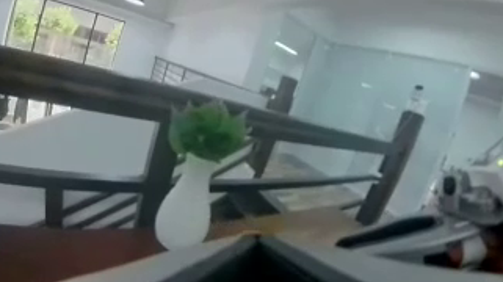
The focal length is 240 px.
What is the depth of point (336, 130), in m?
0.869
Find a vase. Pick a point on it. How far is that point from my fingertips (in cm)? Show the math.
Where the fingertips would meet: pixel (265, 228), depth ≈ 11.0 cm
Vase: pixel (182, 216), depth ≈ 38.9 cm
Ahead = object depth − fingertip depth = 38.9 − 11.0 = 27.9 cm
Right of the fingertips ≈ -12.6 cm
Down from the fingertips ≈ 11.8 cm
Distance = √(ahead² + right² + down²) = √(27.9² + (-12.6)² + 11.8²) = 32.8 cm
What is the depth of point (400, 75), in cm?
337.6
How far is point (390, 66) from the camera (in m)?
3.506
